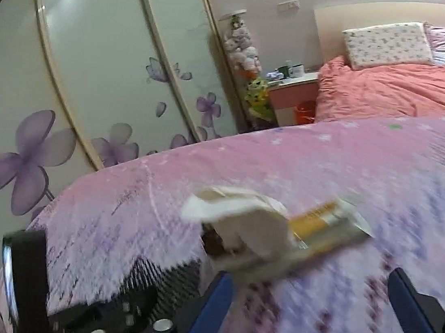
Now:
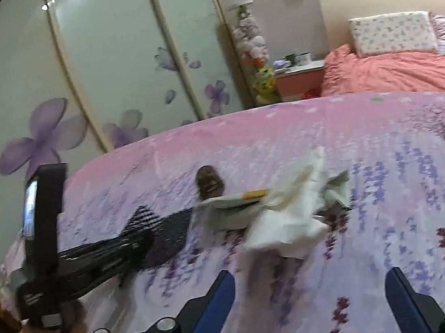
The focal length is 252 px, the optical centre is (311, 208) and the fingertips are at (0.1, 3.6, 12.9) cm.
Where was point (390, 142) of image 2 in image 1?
[419, 182]
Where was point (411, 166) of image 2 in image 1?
out of view
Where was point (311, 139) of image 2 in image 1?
[330, 175]
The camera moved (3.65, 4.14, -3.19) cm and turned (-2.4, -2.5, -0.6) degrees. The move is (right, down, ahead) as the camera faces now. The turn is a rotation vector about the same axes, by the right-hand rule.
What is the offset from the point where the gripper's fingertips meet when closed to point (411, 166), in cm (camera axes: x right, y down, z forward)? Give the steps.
Same point in image 1: out of view, so can't triangulate
Estimated depth ~ 24.5 cm
Right of the camera ~ 10.4 cm
Down from the camera ~ -4.4 cm
Offset = (right, down, depth) - fingertips = (10.4, -4.4, 24.5) - (0.1, 3.6, 12.9) = (10.3, -8.0, 11.6) cm
Would the fingertips close on that exact spot? no
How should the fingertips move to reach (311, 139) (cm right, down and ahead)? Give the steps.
Same point in image 1: (330, 175)
Lens distortion: small
With the camera's turn undone = (330, 175) rotated by (2.4, 2.5, 0.6) degrees = (342, 164)
Parallax in x = 342 - 311 = 31 px
Pixels from centre = 342 - 311 = 31 px
Depth = (focal length * move right - pixels from centre * move ahead) / parallax = (252 * 3.65 - 31 * (-3.19)) / 31 = (919.8 - (-98.89)) / 31 = 1018.69 / 31 = 32.9 cm
Right of the camera ~ 0.0 cm
Down from the camera ~ -9.3 cm
Offset = (right, down, depth) - fingertips = (0.0, -9.3, 32.9) - (0.1, 3.6, 12.9) = (-0.1, -12.9, 20.0) cm
Would the fingertips close on that exact spot? no
